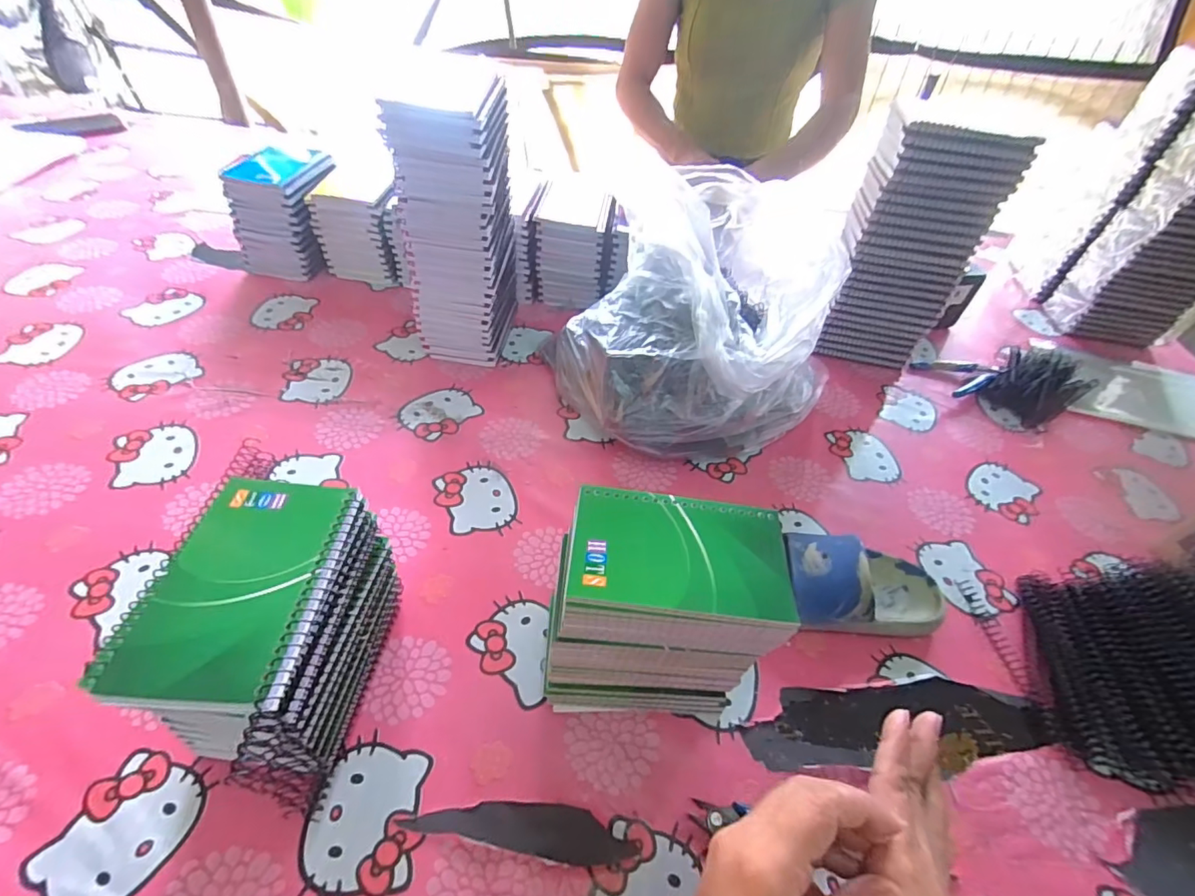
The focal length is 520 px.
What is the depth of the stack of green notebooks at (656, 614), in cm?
36.4
